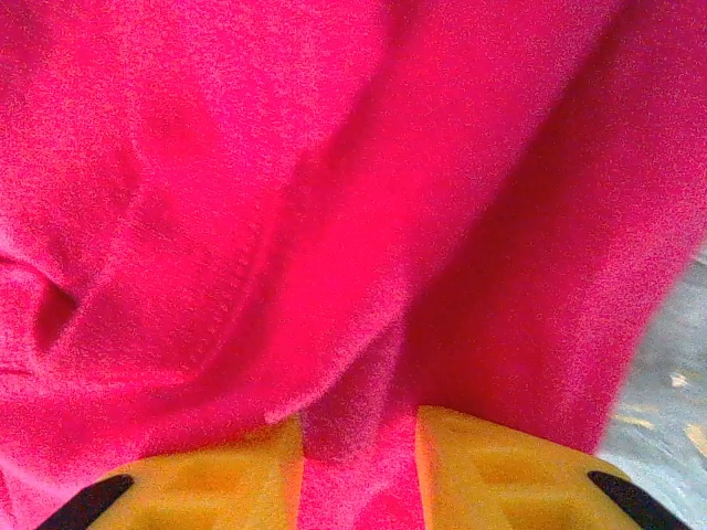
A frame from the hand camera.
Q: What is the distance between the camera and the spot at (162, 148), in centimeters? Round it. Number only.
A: 8
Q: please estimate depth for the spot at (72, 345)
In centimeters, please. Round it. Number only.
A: 8
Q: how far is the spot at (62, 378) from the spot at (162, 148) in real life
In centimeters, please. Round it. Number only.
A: 5
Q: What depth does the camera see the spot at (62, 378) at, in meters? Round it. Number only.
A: 0.08
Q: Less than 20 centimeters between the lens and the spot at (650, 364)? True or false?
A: True.
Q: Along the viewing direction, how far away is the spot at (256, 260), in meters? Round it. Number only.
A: 0.08
